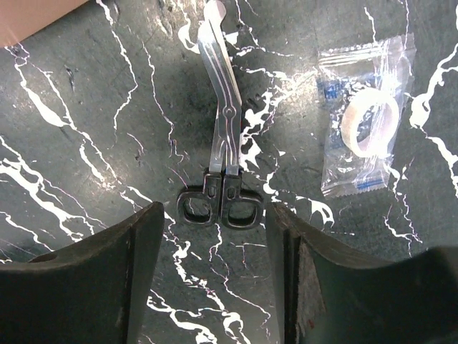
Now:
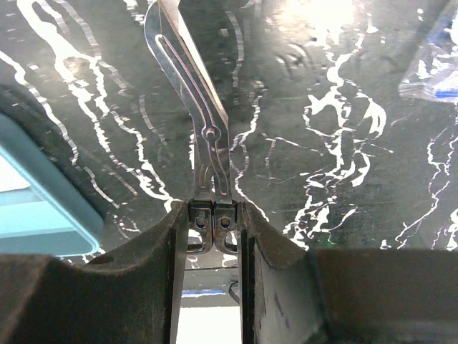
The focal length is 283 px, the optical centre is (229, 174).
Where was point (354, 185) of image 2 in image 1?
hidden
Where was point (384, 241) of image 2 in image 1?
hidden
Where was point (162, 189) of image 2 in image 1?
[163, 303]
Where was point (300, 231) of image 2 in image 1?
hidden
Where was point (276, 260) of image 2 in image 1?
on the gripper
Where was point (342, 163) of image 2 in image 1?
hidden
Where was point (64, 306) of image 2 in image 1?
on the gripper
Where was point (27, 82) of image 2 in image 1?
[41, 241]
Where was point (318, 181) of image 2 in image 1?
hidden
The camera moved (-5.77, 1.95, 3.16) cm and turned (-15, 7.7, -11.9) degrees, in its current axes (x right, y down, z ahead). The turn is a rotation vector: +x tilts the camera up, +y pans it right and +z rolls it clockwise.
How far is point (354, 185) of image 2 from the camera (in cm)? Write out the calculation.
In image 1: hidden, so can't triangulate
Depth ≈ 23.0 cm
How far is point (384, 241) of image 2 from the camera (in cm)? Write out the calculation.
In image 1: hidden, so can't triangulate
Depth ≈ 28.9 cm
